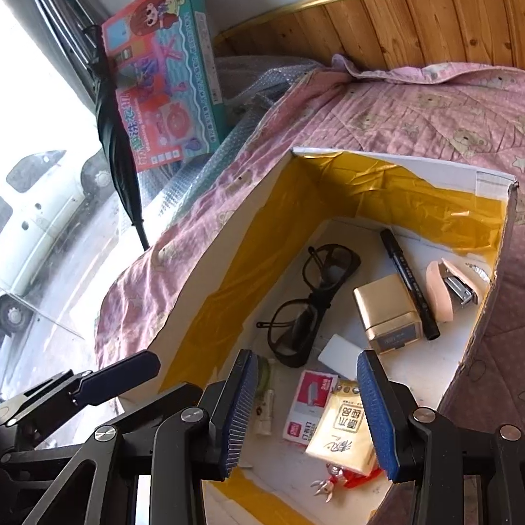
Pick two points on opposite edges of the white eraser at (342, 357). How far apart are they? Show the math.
Actual span ≈ 3.0 cm
Edges: (334, 371), (352, 343)
Span in pixels = √((352 - 334)² + (371 - 343)²) = 33 px
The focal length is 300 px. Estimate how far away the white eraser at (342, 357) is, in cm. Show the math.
Depth = focal length · actual span / span in pixels = 300 · 3.0 / 33 = 27.3 cm
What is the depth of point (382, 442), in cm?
7.6
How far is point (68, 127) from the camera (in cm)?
250.3
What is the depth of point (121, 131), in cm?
52.3
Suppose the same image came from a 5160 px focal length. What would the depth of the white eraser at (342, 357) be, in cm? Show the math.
Depth = focal length · actual span / span in pixels = 5160 · 3.0 / 33 = 469.1 cm
